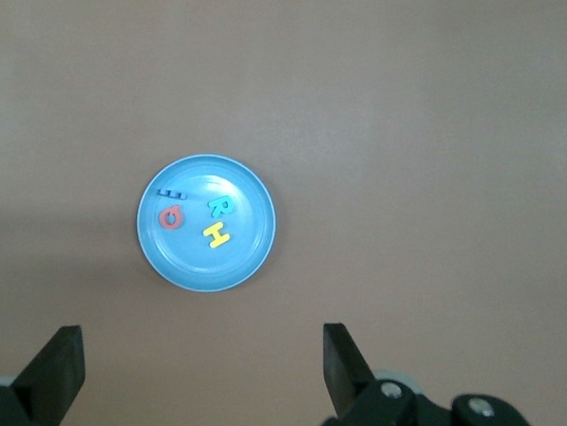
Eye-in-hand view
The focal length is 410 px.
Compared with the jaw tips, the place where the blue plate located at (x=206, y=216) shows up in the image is higher.
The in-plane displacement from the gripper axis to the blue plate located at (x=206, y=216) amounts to 2 cm left and 4 cm down.
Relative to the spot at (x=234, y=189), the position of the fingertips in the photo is lower.
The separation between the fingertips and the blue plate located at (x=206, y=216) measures 44 cm.
